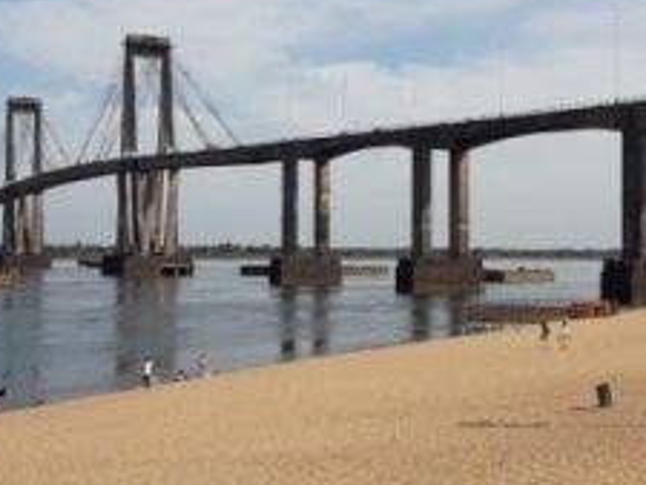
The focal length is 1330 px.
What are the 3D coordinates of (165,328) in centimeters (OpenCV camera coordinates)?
(-796, 439, 6884)

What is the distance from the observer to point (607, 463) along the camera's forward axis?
16710 millimetres

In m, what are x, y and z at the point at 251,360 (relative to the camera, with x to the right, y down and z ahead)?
(-2.56, 4.28, 48.88)

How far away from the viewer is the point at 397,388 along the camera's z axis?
3079 centimetres

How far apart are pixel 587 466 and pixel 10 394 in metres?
24.3

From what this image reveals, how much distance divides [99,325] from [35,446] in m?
49.8

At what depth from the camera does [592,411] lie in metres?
23.5

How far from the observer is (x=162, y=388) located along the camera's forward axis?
111ft

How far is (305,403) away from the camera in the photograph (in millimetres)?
28446

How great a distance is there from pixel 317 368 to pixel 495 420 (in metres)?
14.5

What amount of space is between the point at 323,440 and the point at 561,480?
6.79 metres

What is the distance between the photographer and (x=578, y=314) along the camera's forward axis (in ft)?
213

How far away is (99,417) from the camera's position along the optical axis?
90.0 ft

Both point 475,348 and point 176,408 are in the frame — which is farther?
point 475,348

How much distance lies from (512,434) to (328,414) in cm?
610

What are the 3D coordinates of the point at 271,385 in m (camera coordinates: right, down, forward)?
(-1.22, 3.49, 32.62)

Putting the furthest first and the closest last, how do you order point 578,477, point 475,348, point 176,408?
point 475,348
point 176,408
point 578,477

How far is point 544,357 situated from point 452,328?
92.3 feet

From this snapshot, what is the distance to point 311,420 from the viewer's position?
82.7 feet

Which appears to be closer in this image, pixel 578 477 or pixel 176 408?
pixel 578 477

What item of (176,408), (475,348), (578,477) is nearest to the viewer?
(578,477)

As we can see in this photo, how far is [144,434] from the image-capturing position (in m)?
24.1
